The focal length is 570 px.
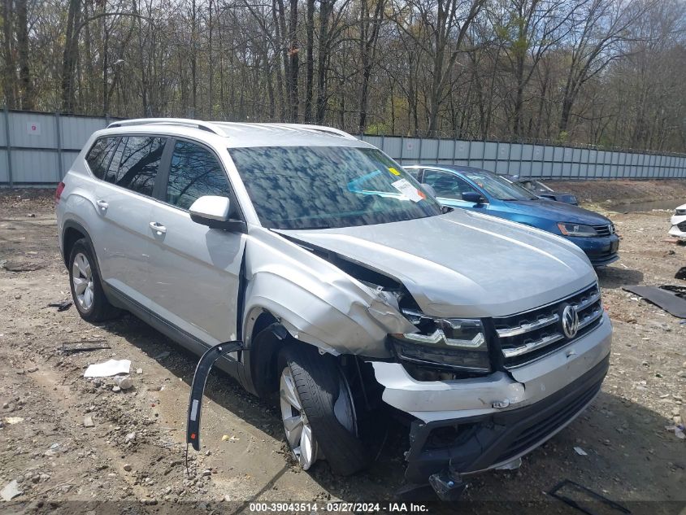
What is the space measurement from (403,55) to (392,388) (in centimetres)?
3049

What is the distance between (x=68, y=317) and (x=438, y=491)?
4.57 m

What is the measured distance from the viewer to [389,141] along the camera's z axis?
2516 centimetres

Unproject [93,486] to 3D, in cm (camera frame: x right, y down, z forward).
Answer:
(-136, 125, 312)

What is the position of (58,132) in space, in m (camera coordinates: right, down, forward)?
(-8.64, -3.81, 17.34)

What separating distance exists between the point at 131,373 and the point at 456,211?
2906mm

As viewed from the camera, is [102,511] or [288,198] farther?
[288,198]

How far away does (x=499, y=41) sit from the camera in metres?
33.3

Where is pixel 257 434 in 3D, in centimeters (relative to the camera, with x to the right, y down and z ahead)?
(-56, 114, 369)

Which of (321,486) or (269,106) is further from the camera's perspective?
(269,106)

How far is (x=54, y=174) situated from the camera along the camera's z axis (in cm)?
1745

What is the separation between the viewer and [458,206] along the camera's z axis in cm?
887

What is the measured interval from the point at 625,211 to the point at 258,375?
2597 centimetres

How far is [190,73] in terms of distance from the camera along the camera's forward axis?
1095 inches

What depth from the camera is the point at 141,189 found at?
15.0 feet

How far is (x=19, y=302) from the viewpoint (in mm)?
6263

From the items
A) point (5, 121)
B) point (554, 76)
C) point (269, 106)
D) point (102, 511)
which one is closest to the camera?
point (102, 511)

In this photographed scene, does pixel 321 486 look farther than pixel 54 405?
No

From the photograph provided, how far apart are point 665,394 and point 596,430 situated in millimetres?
1052

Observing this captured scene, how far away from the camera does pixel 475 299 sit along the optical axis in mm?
2731

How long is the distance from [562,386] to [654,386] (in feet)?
7.64

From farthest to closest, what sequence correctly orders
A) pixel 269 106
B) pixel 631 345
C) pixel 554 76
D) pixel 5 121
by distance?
pixel 554 76, pixel 269 106, pixel 5 121, pixel 631 345

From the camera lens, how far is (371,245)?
10.4ft
